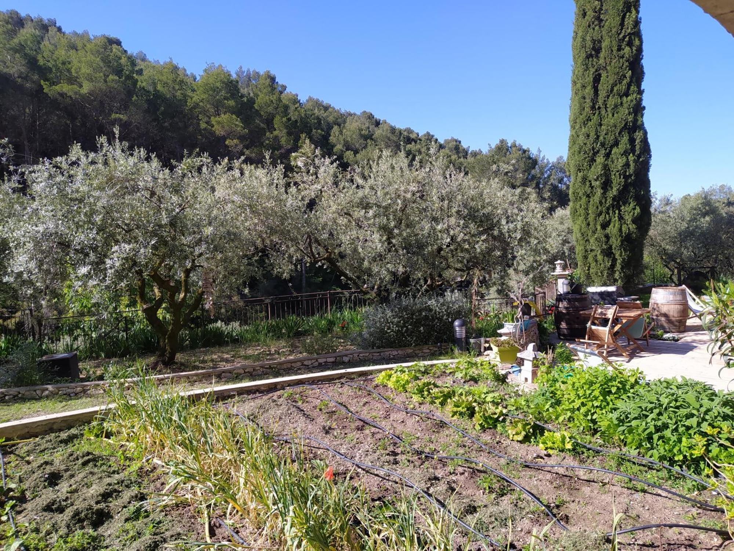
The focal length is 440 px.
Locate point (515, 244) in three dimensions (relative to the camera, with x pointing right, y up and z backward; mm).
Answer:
(3019, 623, -8953)

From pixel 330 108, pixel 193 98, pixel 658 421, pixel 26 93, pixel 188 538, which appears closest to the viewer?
pixel 188 538

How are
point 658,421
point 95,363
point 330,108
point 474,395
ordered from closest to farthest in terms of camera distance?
point 658,421 → point 474,395 → point 95,363 → point 330,108

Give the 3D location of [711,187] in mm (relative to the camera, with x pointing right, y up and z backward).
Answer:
(15664, 3993, -20000)

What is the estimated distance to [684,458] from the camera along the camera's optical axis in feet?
9.64

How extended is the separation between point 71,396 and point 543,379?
19.5 feet

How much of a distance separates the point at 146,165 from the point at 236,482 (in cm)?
552

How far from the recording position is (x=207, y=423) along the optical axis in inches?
125

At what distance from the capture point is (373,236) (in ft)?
27.8

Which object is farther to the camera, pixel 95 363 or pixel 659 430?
pixel 95 363

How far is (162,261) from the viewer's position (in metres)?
6.42

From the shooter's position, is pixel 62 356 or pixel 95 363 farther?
pixel 95 363

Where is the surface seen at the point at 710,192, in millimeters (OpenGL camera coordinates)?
(15378, 3707, -19719)

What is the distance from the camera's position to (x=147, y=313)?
7.18 meters

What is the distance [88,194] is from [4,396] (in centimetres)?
292

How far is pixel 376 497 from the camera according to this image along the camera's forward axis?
8.91 ft

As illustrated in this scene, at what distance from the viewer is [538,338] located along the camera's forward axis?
23.9 ft

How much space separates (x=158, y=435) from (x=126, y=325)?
244 inches

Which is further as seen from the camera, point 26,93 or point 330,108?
point 330,108

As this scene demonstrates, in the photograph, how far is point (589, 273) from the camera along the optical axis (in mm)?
13508

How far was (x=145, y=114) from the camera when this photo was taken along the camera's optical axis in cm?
2041

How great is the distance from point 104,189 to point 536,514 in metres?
6.74

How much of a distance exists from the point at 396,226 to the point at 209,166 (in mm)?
6998
